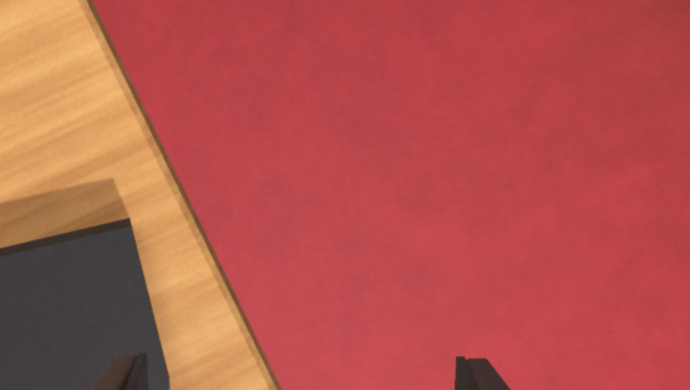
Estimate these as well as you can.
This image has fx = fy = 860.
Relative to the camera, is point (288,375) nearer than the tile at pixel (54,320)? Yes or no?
No.
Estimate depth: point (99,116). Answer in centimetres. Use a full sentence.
From where the picture was taken, point (99,116) is about 24 cm away.
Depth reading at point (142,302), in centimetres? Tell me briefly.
Point (142,302) sits 25 cm from the camera.
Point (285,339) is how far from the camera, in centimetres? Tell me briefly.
Point (285,339) sits 121 cm from the camera.
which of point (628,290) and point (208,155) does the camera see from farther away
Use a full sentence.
In terms of distance to the camera, between point (628,290) and point (208,155) the larger belongs to point (628,290).
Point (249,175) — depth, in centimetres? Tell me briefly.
The picture puts point (249,175) at a depth of 114 cm.
